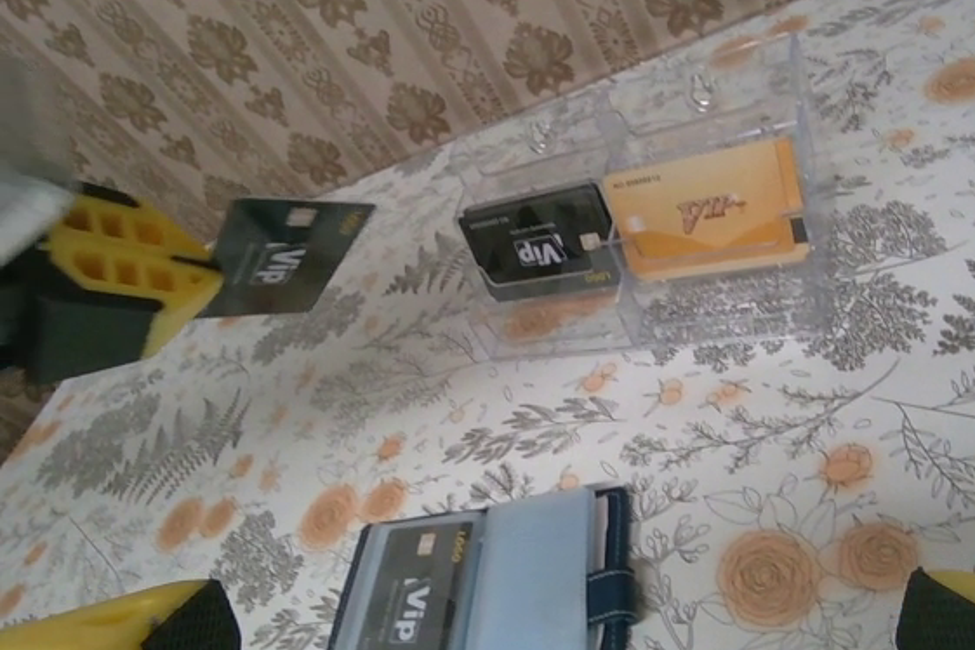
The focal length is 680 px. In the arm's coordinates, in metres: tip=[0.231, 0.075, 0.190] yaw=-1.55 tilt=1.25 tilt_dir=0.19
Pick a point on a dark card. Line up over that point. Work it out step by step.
Dark card: at (280, 258)
Spot straight below the gripper: below the image
Error right in the image ≈ -0.138 m
Error up in the image ≈ 0.183 m
Image right, in the arm's axes = (cos(yaw), sin(yaw)) = (cos(-1.55), sin(-1.55)) = (0.021, -1.000)
Image up, in the arm's axes = (-sin(yaw), cos(yaw)) = (1.000, 0.021)
Move = error right · image right + error up · image up = -0.138 · (0.021, -1.000) + 0.183 · (1.000, 0.021) = (0.180, 0.142) m
Target = tip + move = (0.231, 0.075) + (0.180, 0.142) = (0.411, 0.217) m
Distance to move = √(0.180² + 0.142²) = 0.229 m
Already lined up (within 0.02 m)? 0.229 ≥ 0.02, so no
